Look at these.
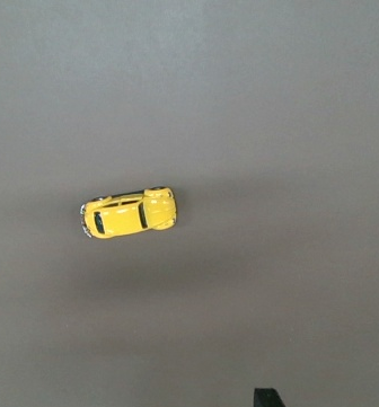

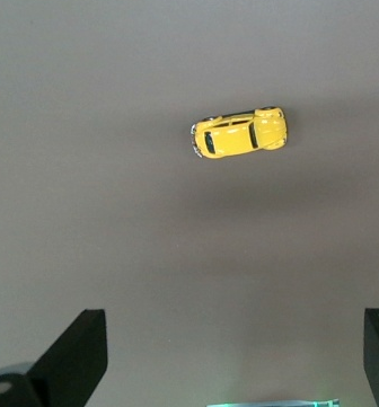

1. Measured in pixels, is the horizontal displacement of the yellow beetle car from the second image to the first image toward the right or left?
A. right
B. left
B
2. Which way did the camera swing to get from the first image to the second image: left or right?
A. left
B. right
A
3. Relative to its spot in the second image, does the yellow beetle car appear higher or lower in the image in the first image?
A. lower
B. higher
A
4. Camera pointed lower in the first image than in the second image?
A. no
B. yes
A
